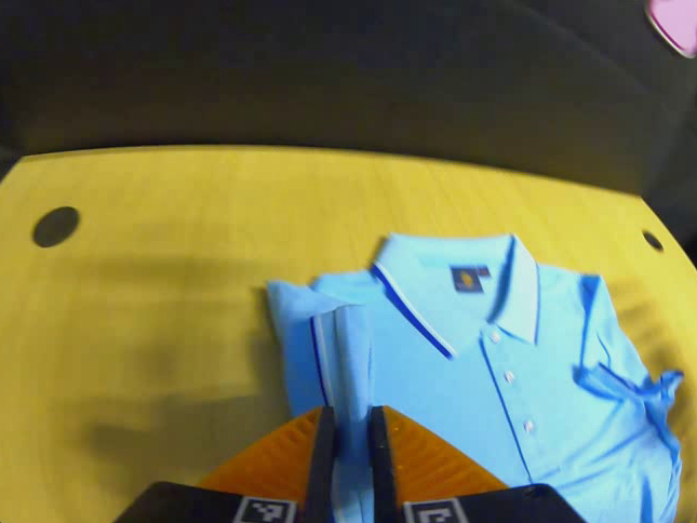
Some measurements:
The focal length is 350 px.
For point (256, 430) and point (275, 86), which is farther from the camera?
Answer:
point (275, 86)
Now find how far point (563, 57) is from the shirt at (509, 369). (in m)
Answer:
0.362
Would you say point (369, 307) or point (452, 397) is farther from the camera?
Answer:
point (369, 307)
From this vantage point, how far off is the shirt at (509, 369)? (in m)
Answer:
0.231
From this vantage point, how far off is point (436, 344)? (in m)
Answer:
0.239
